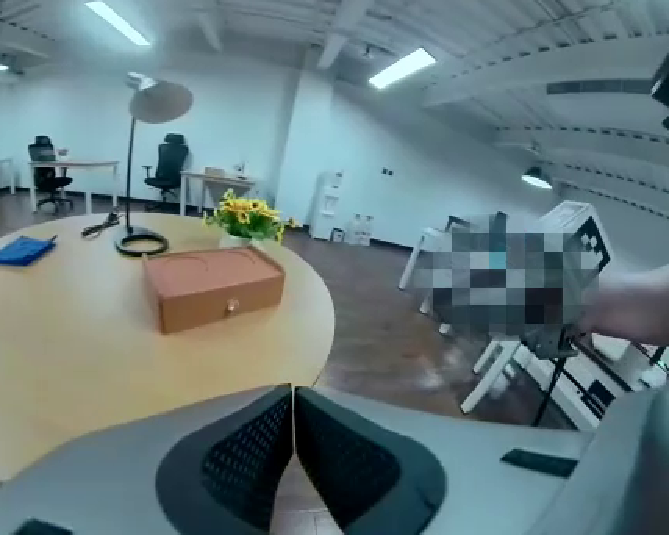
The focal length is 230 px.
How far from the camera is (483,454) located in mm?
49

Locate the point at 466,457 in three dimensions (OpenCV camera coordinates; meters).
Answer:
(0.034, 0.047, 0.047)

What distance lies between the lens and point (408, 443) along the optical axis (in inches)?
2.15

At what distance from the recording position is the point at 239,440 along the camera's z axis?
58 millimetres

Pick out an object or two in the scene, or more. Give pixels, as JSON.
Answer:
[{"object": "box", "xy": [213, 287]}]

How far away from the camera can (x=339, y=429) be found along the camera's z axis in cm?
6.8

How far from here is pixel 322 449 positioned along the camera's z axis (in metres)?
0.08

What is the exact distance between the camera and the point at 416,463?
46 millimetres

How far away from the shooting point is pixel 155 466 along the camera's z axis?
0.04 metres

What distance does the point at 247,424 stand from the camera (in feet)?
0.20
